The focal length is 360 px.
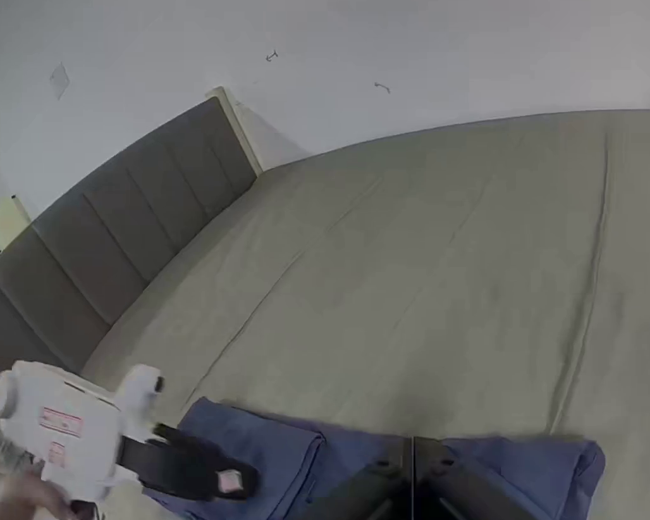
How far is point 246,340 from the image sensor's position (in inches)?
21.44

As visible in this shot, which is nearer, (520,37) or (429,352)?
(429,352)

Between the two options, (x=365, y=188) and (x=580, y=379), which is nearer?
(x=580, y=379)

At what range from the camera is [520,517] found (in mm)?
54

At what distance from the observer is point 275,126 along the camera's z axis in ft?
4.242

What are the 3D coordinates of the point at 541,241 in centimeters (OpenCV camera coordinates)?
(29.6, -3.1, 43.4)

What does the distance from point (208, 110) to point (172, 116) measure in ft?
1.127

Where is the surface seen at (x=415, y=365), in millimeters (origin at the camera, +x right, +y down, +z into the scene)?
(96, 115, 368)

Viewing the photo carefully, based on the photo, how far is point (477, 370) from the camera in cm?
32.6

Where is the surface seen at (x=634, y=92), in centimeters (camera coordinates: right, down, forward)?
(81.5, -50.9, 67.0)

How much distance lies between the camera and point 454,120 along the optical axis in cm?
99.9

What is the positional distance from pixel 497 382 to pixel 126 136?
1.936 m

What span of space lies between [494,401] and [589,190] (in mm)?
425

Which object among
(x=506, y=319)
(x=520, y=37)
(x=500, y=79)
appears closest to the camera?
(x=506, y=319)

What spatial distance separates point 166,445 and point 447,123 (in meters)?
1.074

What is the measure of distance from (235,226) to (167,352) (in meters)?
0.459

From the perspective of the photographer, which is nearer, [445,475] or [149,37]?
[445,475]

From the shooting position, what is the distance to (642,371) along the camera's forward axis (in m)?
0.230

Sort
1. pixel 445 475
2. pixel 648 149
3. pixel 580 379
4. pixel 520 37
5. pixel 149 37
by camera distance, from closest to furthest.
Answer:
pixel 445 475, pixel 580 379, pixel 648 149, pixel 520 37, pixel 149 37

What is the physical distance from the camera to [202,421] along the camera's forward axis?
0.405 metres

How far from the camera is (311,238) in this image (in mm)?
727

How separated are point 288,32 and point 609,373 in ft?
4.019

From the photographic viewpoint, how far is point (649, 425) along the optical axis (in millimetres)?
191
